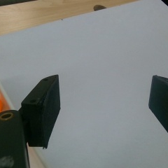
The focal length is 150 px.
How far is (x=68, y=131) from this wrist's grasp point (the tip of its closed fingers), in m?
0.15

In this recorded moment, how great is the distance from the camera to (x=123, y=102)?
0.28 meters

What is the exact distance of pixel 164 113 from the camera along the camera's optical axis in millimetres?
88

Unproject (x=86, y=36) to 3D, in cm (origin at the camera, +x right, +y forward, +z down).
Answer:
(0.6, 34.5, -10.9)

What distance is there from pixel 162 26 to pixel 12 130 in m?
0.50

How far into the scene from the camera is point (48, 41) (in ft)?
1.02

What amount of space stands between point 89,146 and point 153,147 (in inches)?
4.46

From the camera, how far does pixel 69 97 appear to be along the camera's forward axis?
0.26m

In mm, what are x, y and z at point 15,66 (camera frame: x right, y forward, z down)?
(-119, 268, -31)

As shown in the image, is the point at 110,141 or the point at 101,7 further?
the point at 101,7

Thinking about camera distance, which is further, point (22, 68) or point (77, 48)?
point (77, 48)

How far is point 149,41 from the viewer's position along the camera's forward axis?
39.5cm

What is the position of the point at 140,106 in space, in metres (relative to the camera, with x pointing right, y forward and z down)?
(0.109, 0.290, 0.043)

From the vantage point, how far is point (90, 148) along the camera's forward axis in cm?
23.1

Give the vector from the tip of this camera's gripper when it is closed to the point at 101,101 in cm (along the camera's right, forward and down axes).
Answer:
(1.7, 16.3, 3.0)

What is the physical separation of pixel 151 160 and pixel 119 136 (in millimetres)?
63

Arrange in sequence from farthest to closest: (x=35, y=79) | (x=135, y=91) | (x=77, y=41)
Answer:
(x=77, y=41), (x=135, y=91), (x=35, y=79)

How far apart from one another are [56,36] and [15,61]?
0.330 ft

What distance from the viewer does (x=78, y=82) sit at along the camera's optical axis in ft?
0.93

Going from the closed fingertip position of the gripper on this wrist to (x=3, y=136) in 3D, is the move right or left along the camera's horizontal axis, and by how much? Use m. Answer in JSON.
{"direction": "left", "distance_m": 0.045}

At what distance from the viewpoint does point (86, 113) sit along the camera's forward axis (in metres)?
0.26

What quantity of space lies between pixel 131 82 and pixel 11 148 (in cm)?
28.8

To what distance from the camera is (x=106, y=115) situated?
0.26 metres

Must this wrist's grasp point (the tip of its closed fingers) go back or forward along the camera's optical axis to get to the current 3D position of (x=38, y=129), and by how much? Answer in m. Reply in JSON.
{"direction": "back", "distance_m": 0.038}

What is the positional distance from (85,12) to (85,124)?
31.8cm

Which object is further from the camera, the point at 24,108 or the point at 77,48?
the point at 77,48

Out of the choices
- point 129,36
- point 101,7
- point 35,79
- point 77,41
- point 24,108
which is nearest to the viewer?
point 24,108
